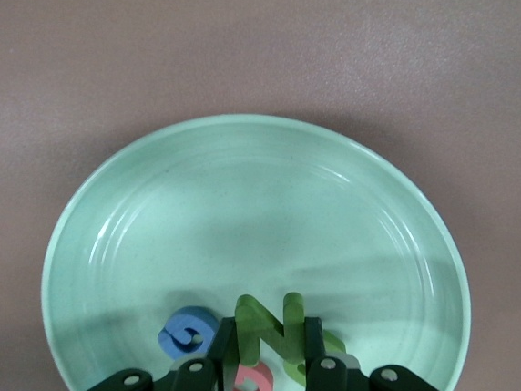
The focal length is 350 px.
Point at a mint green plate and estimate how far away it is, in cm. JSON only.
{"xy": [217, 209], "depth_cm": 17.0}
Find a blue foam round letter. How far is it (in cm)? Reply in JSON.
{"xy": [191, 321], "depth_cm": 18.1}
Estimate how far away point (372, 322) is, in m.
0.182
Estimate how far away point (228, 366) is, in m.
0.132
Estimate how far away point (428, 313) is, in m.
0.171
